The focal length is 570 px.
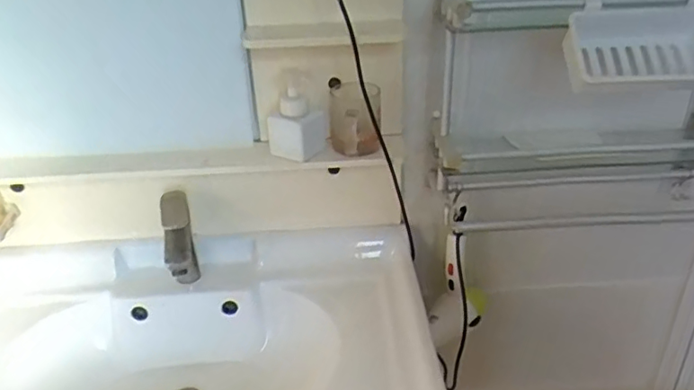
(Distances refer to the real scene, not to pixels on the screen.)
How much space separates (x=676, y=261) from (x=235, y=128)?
2.929 ft

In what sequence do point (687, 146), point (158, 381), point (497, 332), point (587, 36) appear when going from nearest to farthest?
1. point (587, 36)
2. point (687, 146)
3. point (158, 381)
4. point (497, 332)

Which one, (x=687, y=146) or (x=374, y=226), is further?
(x=374, y=226)

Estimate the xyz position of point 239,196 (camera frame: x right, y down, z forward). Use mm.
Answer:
(-181, 2, 957)

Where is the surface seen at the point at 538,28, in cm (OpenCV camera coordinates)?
(26.4, -23.1, 78.4)

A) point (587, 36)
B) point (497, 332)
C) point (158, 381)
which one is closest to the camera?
point (587, 36)

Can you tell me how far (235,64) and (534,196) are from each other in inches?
22.25

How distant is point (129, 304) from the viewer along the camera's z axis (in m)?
0.956

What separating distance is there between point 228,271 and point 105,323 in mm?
217

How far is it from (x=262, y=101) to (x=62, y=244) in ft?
1.372

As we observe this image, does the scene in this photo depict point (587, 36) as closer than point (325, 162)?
Yes

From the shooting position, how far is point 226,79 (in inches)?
35.46

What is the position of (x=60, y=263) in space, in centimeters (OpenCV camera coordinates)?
(-48.1, 11.5, 95.1)

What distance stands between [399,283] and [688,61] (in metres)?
0.570

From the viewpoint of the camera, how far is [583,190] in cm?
100.8

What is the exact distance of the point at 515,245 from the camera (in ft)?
3.507

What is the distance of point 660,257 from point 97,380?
3.474 ft

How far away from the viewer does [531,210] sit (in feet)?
3.520

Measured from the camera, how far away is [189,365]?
97.0cm

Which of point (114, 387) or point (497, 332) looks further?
point (497, 332)

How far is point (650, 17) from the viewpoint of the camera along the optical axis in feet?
2.541

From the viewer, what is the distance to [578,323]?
48.34 inches

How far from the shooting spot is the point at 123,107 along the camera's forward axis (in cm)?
94.8
